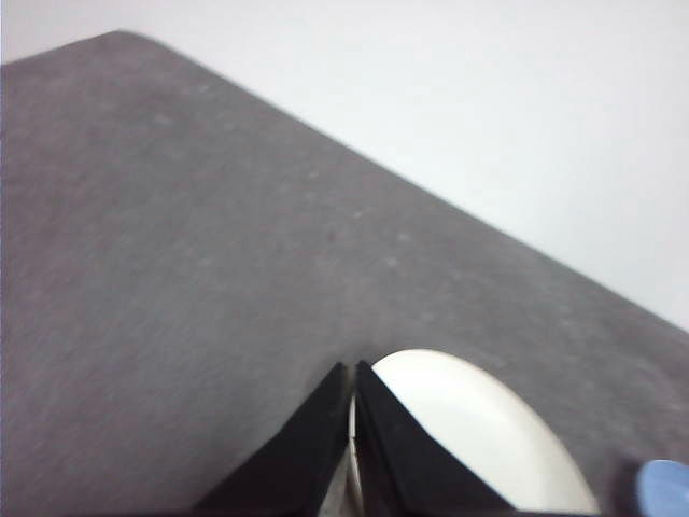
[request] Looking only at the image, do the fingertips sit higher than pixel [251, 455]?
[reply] Yes
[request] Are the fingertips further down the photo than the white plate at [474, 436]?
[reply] No
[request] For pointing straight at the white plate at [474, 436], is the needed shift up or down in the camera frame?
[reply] down
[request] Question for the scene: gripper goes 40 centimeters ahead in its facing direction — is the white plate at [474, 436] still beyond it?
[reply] No
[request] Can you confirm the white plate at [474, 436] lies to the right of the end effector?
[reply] Yes
